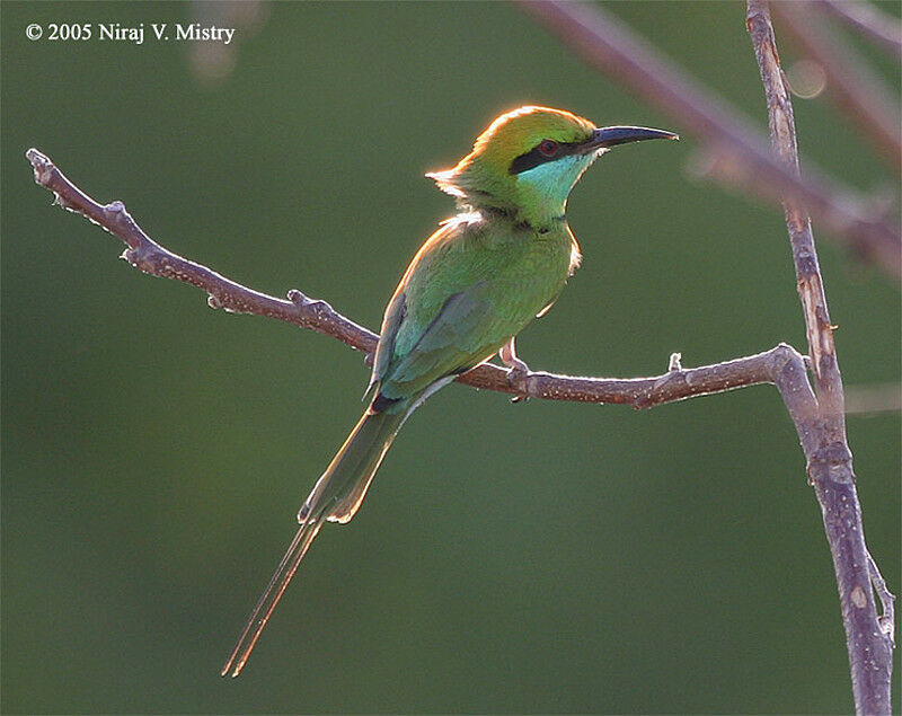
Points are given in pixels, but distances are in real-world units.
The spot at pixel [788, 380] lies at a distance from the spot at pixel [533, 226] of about seventeen centimetres.
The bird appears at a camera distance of fifty-six centimetres.
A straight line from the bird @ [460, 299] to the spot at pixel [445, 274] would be one centimetre long.
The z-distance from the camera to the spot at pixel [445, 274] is fifty-seven centimetres.
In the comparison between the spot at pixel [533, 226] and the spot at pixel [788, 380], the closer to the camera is the spot at pixel [788, 380].
